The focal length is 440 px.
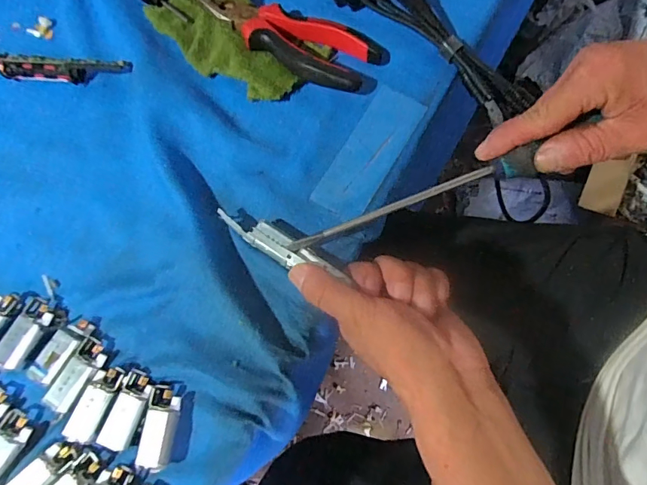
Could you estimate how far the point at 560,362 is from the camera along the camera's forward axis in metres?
0.38

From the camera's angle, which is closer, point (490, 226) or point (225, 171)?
point (225, 171)

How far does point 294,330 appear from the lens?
30.1cm

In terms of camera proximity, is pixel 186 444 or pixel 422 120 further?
pixel 422 120

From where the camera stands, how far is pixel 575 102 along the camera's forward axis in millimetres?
236

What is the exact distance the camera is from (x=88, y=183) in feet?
1.16

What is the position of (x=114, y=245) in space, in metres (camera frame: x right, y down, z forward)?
(-0.153, 0.002, 0.335)

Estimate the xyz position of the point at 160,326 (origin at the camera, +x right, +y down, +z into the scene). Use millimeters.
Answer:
(-111, 58, 311)

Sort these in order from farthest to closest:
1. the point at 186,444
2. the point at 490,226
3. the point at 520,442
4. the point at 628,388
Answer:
the point at 490,226 → the point at 628,388 → the point at 186,444 → the point at 520,442

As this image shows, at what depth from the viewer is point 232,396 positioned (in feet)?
0.95

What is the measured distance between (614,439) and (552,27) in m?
0.77

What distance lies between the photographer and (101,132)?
363mm

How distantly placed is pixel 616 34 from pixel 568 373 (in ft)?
2.39

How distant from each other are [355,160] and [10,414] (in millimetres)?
287

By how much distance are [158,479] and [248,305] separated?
11.9 centimetres

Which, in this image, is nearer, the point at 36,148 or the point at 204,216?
the point at 204,216

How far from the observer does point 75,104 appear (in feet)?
1.22

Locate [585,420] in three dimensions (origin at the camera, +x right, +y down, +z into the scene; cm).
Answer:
(21.5, 14.6, 34.1)

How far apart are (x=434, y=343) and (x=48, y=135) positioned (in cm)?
33.9

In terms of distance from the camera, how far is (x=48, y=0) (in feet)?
1.34

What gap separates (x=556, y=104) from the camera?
0.24 metres

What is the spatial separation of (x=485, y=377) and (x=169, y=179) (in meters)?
0.25

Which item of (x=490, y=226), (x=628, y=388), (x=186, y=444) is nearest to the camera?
(x=186, y=444)
